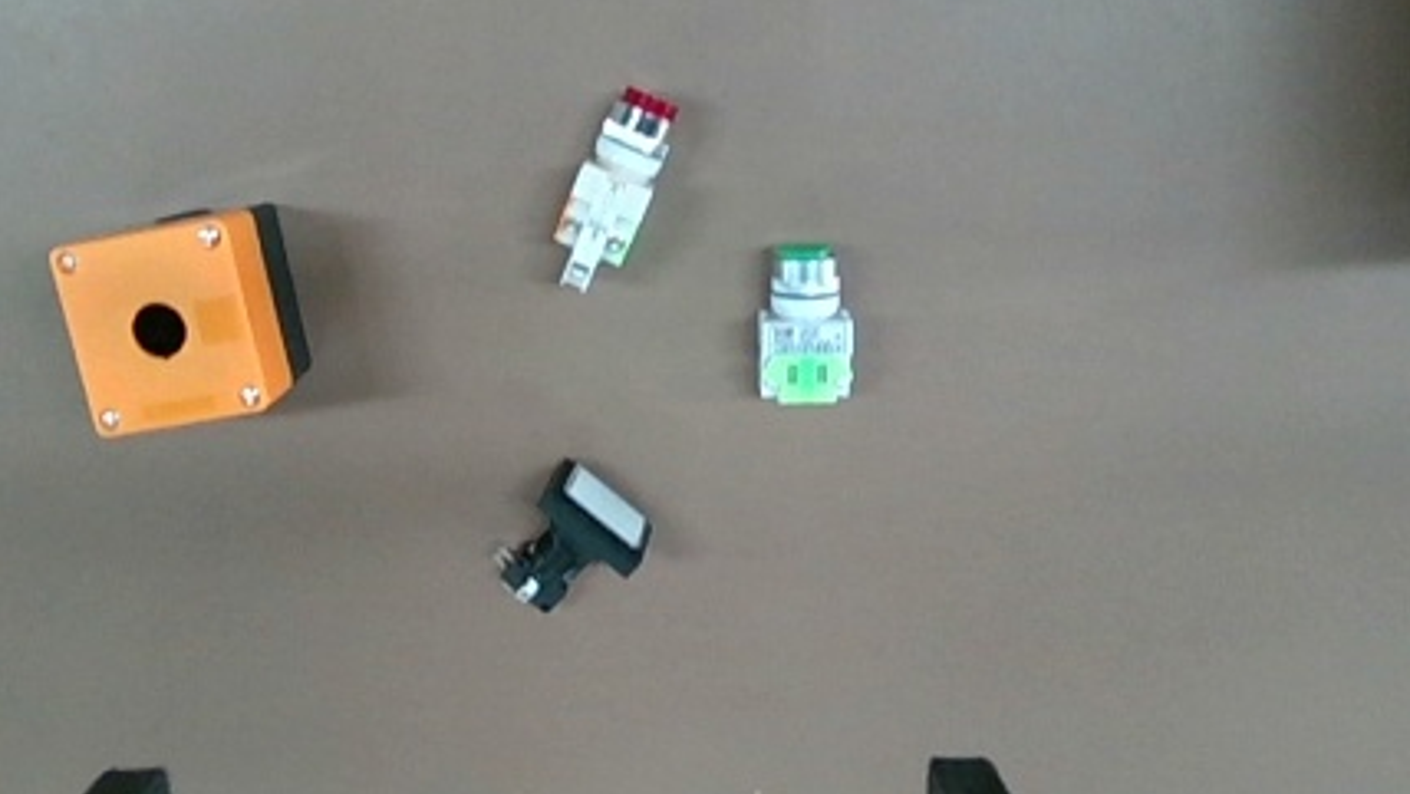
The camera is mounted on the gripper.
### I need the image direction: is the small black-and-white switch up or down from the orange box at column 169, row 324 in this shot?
down

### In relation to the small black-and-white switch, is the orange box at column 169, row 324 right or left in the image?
left

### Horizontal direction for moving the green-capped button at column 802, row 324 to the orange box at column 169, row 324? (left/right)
left

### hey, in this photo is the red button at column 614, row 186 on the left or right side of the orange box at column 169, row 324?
right

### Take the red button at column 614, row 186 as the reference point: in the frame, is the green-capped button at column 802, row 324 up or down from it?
down

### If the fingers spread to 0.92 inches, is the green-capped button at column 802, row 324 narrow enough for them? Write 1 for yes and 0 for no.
0

